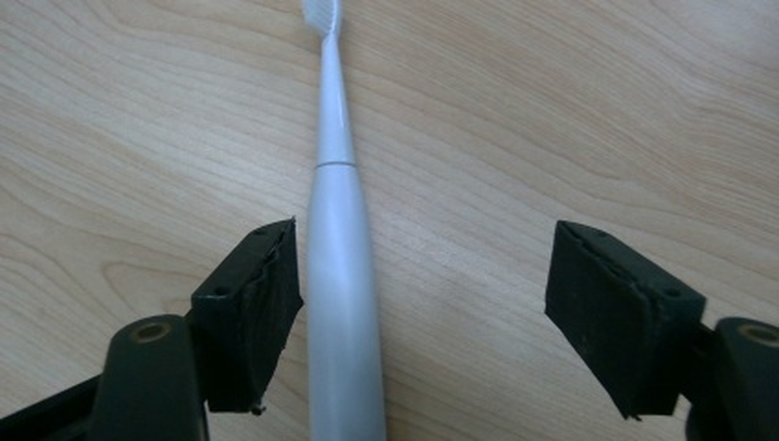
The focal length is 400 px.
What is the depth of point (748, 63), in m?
0.183
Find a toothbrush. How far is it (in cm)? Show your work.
Position in the image: (340, 276)
Endpoints: (307, 221), (365, 219)
Apparent span = sqrt((365 - 307)^2 + (221 - 219)^2) = 58 px
Real span: about 2.2 cm
Distance = focal length * real span / apparent span = 400 * 2.2 / 58 = 15.2 cm
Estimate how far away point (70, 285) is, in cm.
15.0
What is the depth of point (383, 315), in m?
0.153
